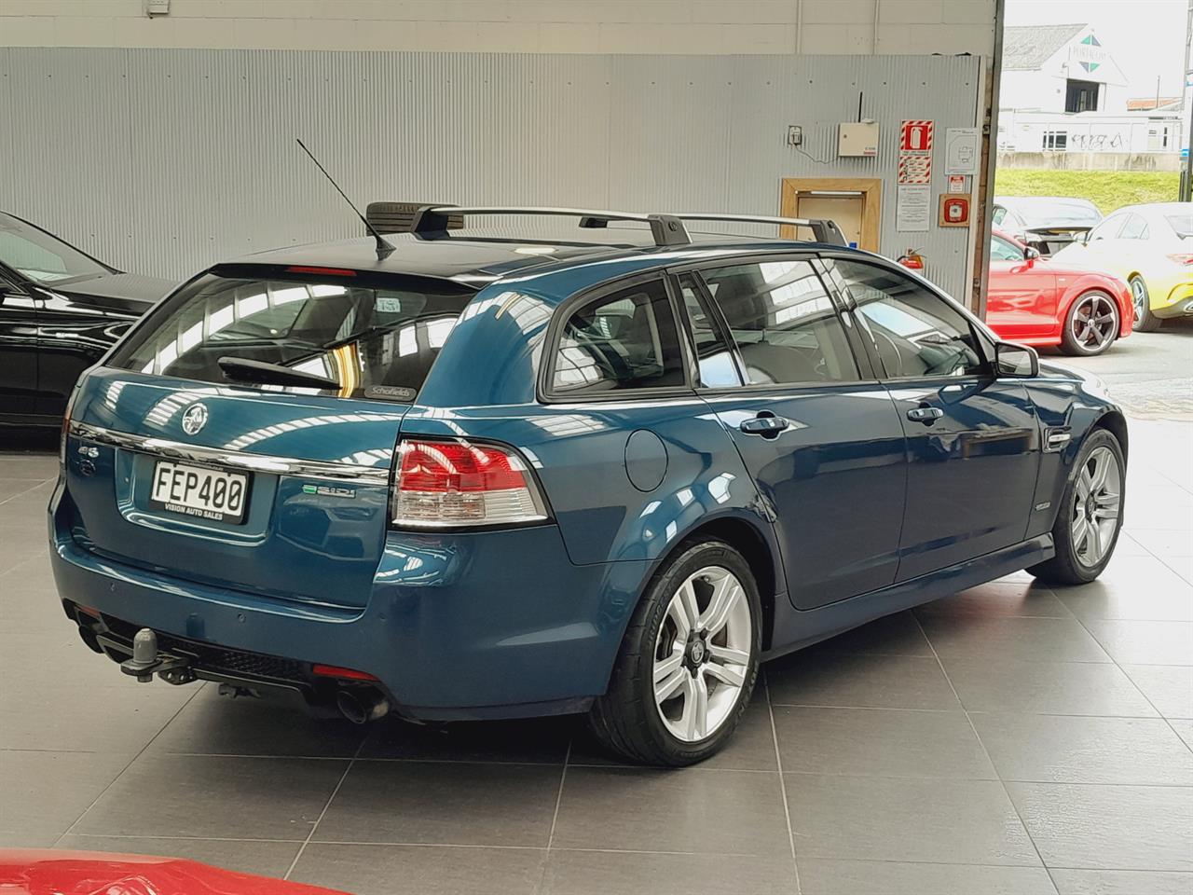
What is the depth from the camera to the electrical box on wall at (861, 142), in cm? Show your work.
Edge pixels: (837, 139), (879, 139)
Actual size across the line of sight ≈ 29.0 cm
Size in the image = 879 − 837 = 42 px
Focal length ≈ 1450 px
Distance from the camera = focal length × actual size / size in the image = 1450 × 29.0 / 42 = 1001.2 cm
